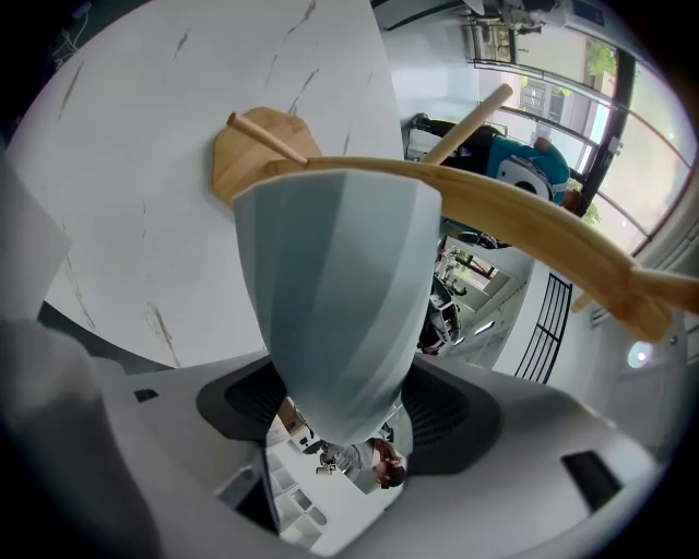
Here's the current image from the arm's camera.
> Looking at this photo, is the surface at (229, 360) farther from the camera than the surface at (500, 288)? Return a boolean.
False
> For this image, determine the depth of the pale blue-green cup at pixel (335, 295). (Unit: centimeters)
About 4.1 centimetres
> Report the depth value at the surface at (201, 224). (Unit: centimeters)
About 17.9 centimetres
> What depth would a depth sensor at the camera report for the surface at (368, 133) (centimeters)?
About 26.5 centimetres
